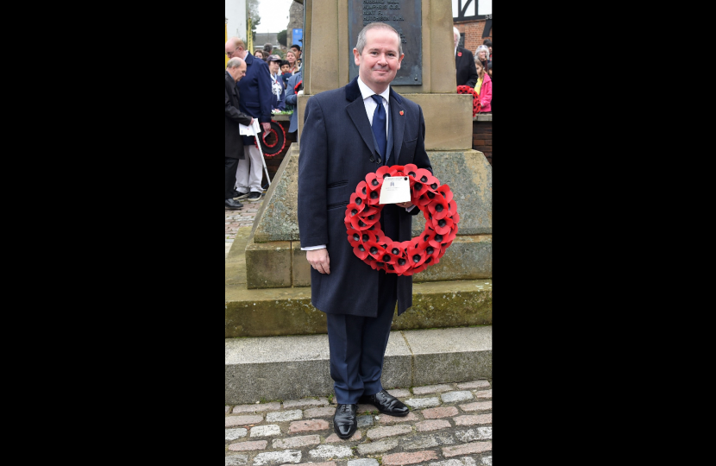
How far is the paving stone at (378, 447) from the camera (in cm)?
293.4
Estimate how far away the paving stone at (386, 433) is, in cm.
307.4
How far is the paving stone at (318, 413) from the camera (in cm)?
334.0
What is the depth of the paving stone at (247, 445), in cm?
298.2
